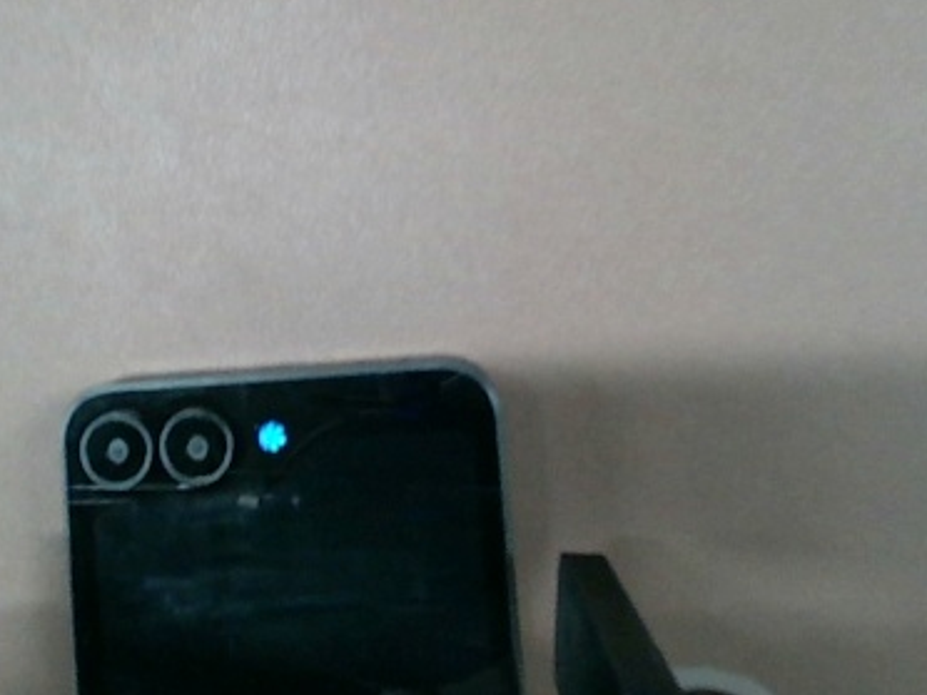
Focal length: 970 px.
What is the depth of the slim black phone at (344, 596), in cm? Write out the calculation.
Real size ≈ 7.4 cm
Edge pixels: (72, 613), (510, 586)
Size in the image = √((510 − 72)² + (613 − 586)²) = 439 px
Distance = focal length × real size / size in the image = 970 × 7.4 / 439 = 16.4 cm
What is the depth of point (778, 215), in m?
0.167
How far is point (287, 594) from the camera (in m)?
0.160
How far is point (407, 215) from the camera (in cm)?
17.3
